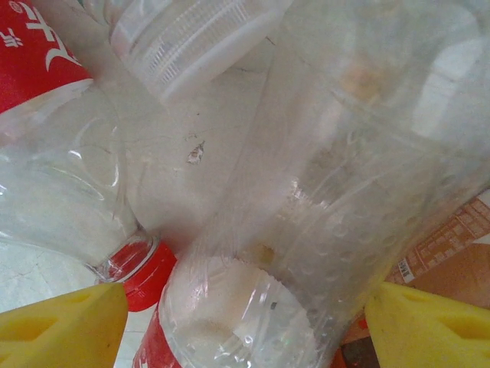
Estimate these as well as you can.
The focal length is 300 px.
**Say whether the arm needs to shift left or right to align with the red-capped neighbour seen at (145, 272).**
left

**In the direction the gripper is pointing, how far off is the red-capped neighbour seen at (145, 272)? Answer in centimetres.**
2.4

